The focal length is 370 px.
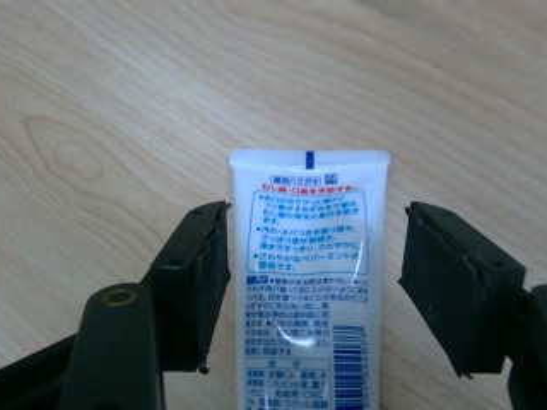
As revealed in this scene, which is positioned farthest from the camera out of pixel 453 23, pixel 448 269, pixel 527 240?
pixel 453 23

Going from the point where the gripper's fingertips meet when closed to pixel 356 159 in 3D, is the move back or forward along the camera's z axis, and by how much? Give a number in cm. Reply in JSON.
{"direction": "forward", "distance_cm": 3.3}

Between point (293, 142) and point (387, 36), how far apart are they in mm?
65

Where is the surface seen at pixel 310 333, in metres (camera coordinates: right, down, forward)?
(0.013, 0.044, 0.126)

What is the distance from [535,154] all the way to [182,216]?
146 millimetres

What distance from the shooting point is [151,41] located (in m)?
0.171

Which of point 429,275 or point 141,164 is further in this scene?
point 141,164

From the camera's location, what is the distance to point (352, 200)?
140 mm

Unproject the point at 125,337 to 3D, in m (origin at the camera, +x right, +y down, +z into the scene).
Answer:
(-0.024, 0.021, 0.060)

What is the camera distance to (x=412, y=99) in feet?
0.510

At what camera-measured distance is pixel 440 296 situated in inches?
3.29

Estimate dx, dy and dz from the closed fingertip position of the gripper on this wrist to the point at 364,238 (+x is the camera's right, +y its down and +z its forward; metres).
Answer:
(0.022, 0.006, 0.024)

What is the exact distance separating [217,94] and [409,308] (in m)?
0.118

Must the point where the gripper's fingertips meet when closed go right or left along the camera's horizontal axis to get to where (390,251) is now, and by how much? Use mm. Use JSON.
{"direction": "right", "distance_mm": 33}

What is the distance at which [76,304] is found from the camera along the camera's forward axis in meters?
0.149

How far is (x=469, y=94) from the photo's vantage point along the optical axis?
154mm

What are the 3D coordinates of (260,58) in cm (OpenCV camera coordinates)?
(-0.6, -6.5, 16.5)

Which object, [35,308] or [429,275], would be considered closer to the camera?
[429,275]

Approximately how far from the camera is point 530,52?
156 mm

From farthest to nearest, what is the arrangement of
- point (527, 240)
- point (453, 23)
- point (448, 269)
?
point (453, 23) > point (527, 240) > point (448, 269)

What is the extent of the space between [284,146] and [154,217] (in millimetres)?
61

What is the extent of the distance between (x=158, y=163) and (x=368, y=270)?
0.096 m

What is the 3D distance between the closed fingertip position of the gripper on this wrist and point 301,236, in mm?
26

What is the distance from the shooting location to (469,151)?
0.149 meters

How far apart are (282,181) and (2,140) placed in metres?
0.126

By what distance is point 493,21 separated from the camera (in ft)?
0.525
